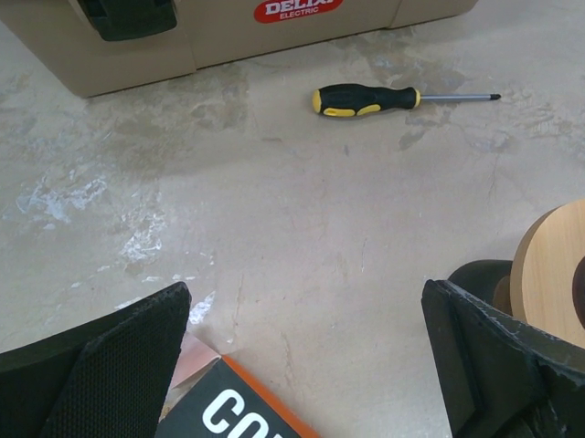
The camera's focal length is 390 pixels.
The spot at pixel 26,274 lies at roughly 12.8 in from the camera.
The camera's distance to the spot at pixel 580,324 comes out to 7.5 in.
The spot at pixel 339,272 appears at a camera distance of 13.3 in.
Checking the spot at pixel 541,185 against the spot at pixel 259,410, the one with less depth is the spot at pixel 259,410.
